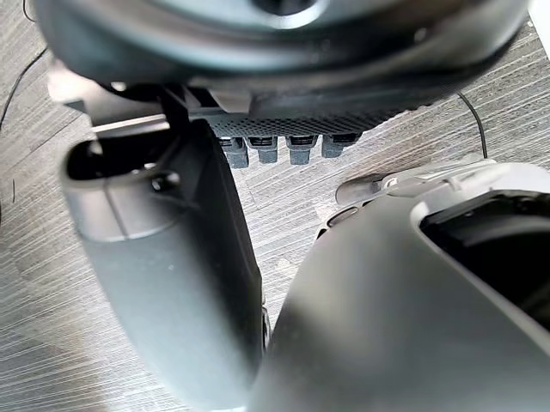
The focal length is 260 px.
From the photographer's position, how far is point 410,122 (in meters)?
0.58

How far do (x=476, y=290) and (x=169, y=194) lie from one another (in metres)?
0.07

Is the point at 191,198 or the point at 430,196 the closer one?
the point at 191,198

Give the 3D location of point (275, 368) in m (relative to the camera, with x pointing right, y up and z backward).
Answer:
(-0.002, -0.044, -0.073)

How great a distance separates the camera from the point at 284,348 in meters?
0.08

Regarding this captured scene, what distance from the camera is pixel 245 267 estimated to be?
0.227ft

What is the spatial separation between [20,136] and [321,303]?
123.3 cm

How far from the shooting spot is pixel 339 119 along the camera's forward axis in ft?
0.27

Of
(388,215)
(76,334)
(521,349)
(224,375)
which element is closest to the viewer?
(521,349)

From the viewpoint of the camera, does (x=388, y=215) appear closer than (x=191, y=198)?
No

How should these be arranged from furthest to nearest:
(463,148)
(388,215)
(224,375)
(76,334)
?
1. (76,334)
2. (463,148)
3. (388,215)
4. (224,375)

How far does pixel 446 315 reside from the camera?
0.06 metres

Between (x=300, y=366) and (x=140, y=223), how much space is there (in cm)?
5.1

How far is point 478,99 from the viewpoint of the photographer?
0.55 m

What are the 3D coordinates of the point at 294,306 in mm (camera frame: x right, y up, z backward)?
(5, -34, -92)

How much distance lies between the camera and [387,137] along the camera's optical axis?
0.59 metres

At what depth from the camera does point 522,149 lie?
1.765 feet

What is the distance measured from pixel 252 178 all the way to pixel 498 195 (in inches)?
23.18

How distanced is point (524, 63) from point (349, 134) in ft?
2.21

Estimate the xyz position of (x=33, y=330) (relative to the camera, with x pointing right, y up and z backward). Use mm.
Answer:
(-992, -481, -1024)

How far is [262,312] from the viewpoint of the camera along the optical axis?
0.283ft

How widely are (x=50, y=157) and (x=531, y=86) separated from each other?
1.31 m

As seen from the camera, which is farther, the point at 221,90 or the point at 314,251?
the point at 314,251
